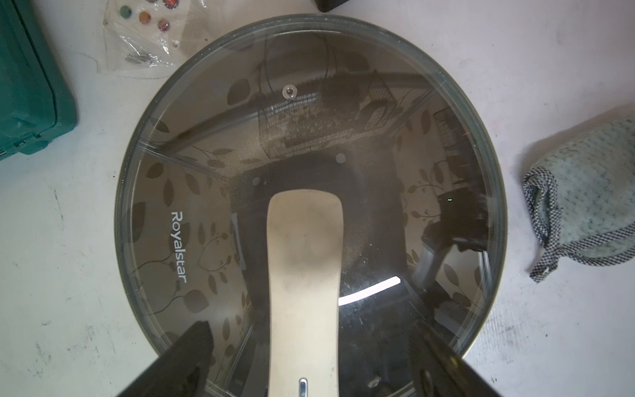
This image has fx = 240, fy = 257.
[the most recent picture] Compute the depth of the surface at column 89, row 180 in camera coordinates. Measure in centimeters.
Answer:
approximately 28.0 centimeters
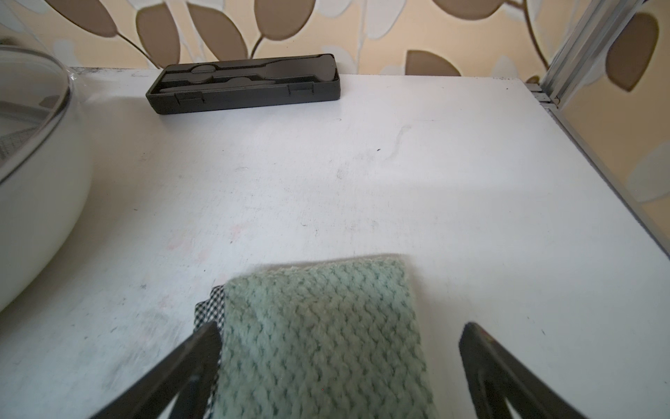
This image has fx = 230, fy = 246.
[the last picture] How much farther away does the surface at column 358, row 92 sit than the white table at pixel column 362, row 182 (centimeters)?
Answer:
approximately 10.6 centimeters
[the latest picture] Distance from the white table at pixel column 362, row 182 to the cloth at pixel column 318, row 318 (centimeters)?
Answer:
approximately 13.0 centimeters
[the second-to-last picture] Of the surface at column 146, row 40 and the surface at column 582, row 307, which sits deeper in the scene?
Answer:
the surface at column 582, row 307
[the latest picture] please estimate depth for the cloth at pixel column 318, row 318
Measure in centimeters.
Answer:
approximately 14.2 centimeters
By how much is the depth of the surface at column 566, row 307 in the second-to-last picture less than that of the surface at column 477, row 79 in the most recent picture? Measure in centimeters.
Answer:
7.4 centimeters
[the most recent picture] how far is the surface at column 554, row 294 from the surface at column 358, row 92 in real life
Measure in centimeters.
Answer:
approximately 29.9 centimeters
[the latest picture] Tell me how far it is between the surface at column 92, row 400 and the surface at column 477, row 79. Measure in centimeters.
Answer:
approximately 51.5 centimeters
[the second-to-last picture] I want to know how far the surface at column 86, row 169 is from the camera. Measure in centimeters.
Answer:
approximately 27.9 centimeters
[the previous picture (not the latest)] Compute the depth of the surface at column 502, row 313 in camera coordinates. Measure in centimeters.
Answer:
approximately 29.1 centimeters
